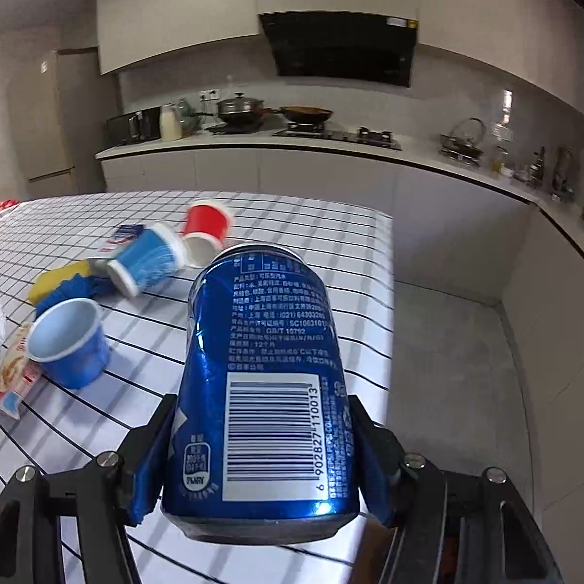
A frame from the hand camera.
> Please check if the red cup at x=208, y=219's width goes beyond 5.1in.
no
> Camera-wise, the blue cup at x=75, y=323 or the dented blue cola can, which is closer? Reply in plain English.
Looks like the dented blue cola can.
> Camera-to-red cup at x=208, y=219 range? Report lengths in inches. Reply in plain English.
Estimated at 14.3in.
